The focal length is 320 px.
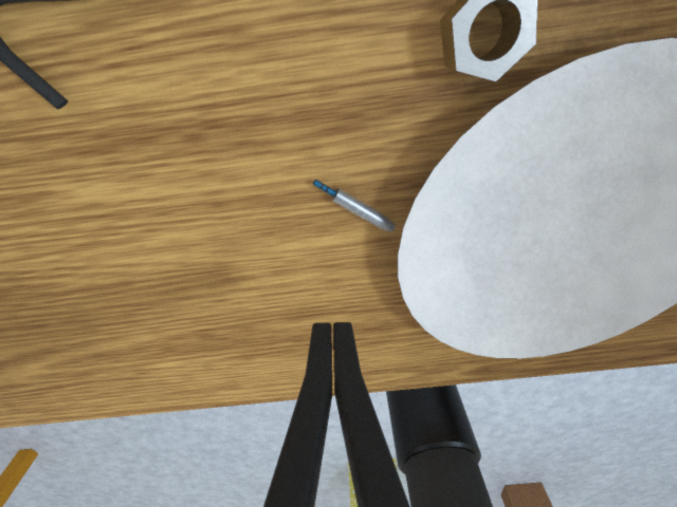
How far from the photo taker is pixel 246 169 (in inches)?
6.92

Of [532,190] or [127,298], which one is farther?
[127,298]

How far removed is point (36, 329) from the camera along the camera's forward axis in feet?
0.79

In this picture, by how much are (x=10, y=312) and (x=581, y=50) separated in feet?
1.25

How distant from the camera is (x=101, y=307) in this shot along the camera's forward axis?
231mm

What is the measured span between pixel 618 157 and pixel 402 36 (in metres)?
0.13

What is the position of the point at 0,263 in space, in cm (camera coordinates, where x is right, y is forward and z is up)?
(-21.7, 20.7, -0.6)

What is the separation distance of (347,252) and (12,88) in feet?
0.61

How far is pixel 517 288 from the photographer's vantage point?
226 millimetres

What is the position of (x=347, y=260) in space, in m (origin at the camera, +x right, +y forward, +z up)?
(0.006, 0.213, -0.005)

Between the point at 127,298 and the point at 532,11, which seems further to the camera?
the point at 127,298

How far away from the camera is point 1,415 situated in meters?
0.31

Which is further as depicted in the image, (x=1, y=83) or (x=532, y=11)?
(x=1, y=83)

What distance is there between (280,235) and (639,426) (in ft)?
9.20

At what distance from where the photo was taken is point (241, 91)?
0.15m

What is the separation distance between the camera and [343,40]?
5.65 inches

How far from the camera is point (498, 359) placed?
0.28 metres
